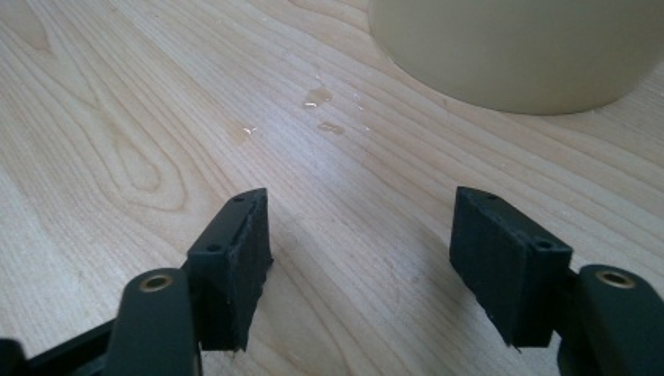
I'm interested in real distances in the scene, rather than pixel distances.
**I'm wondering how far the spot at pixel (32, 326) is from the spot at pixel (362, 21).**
Approx. 17.6 cm.

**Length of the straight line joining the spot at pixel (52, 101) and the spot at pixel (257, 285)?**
Approx. 13.4 cm.

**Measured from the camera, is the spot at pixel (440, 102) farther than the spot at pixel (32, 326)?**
Yes.

